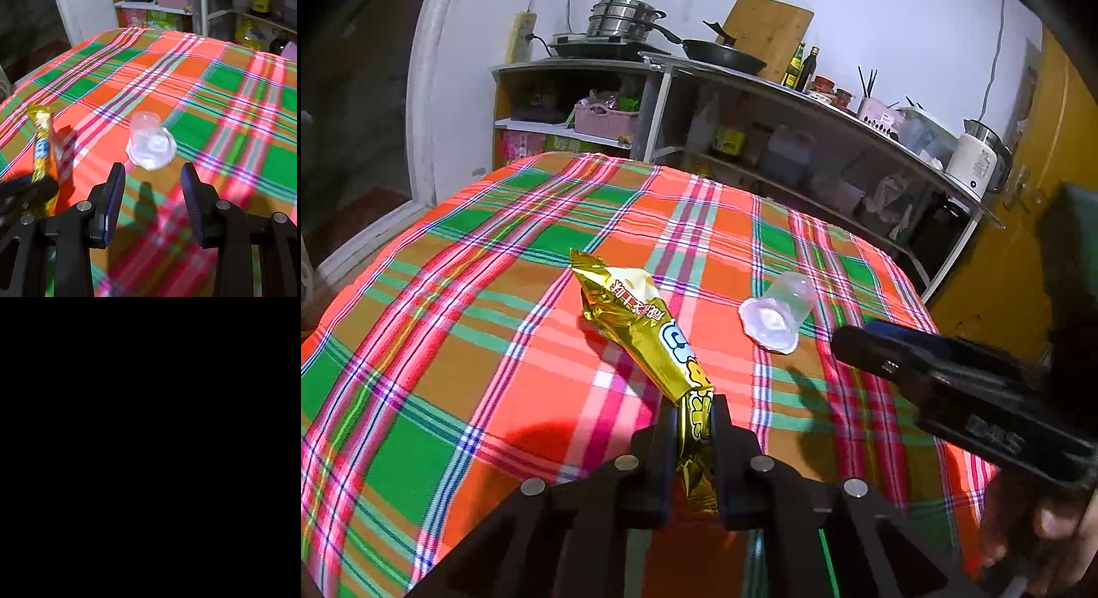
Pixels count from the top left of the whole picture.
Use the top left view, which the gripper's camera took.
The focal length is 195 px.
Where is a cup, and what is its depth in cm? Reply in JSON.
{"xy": [149, 142], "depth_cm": 19.3}
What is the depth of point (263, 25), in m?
0.868
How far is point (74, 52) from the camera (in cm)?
40.6
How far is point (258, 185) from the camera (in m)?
0.147
